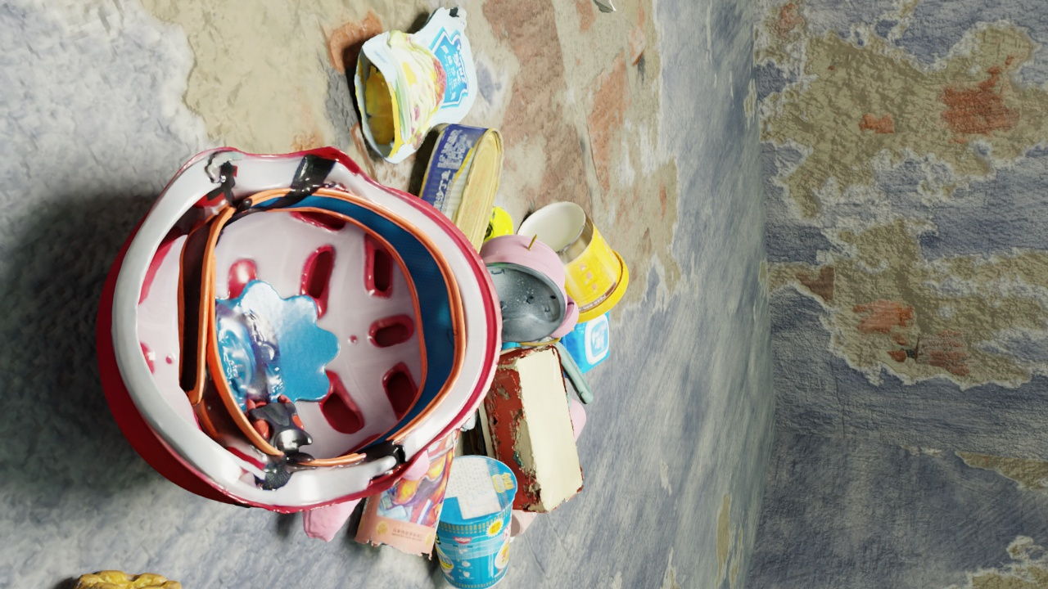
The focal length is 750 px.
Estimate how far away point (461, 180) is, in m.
0.701
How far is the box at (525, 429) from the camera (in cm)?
80.2
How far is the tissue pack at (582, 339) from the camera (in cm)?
106.6
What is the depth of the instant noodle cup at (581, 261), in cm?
93.2
